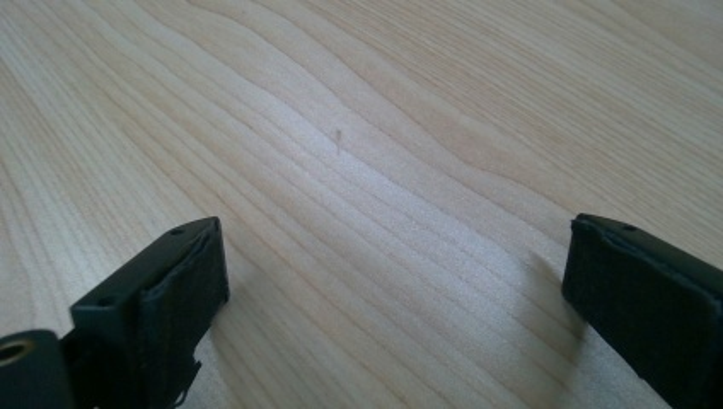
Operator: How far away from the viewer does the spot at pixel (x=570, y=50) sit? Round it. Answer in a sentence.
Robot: Measured from the camera, the spot at pixel (x=570, y=50) is 14 cm away.
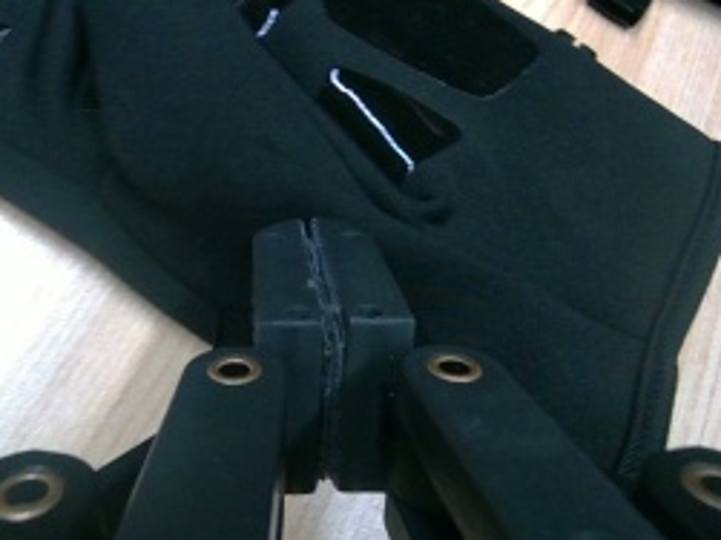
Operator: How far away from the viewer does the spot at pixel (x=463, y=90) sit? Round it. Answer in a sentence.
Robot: Measured from the camera, the spot at pixel (x=463, y=90) is 14 cm away.
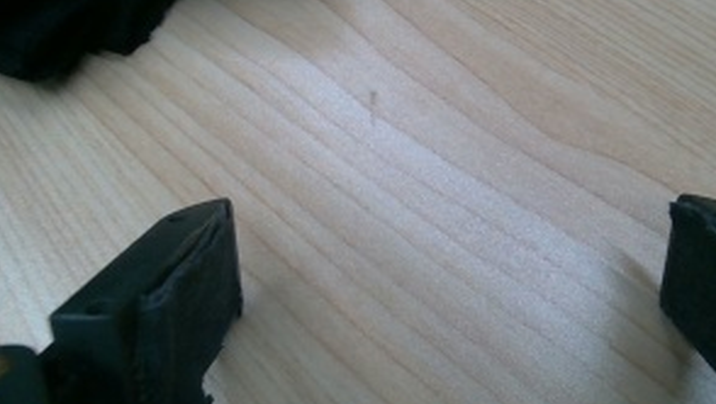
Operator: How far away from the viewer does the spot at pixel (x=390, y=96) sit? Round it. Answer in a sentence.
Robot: Measured from the camera, the spot at pixel (x=390, y=96) is 13 cm away.
